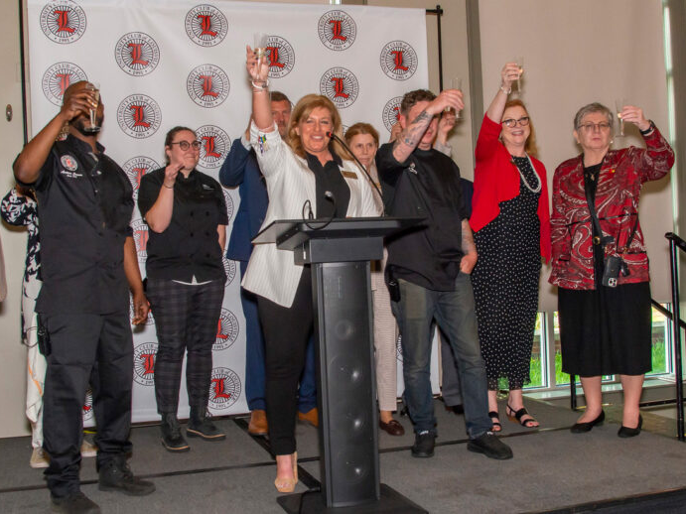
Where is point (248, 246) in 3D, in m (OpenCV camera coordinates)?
(-0.53, -0.06, 3.87)

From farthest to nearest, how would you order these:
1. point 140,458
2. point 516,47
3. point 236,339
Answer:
point 516,47, point 236,339, point 140,458

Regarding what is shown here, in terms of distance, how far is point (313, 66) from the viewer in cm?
423

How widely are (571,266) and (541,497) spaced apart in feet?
4.70

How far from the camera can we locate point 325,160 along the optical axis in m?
2.66

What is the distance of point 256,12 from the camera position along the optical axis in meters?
4.12

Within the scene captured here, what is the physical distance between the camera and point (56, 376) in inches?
98.2

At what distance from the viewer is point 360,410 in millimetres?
2240

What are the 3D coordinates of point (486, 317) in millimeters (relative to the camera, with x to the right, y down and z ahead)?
(771, 322, 3676)

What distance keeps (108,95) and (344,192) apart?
1.97m

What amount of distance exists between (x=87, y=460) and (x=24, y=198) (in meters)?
1.30

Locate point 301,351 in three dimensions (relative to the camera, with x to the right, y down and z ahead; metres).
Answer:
(-0.16, 0.35, 2.57)

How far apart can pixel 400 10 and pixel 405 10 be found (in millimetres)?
31

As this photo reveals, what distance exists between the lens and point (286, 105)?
3.80 m

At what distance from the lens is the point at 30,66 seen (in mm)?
3706

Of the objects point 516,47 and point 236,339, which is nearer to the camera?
point 236,339

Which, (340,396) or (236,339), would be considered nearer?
(340,396)

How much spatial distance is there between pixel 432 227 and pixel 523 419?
1314 mm

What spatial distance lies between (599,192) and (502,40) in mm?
1921

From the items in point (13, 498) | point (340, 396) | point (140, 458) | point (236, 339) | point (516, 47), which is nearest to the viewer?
point (340, 396)

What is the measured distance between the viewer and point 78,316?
2536 millimetres

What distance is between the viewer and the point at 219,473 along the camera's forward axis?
2959mm

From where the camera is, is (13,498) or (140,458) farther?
(140,458)
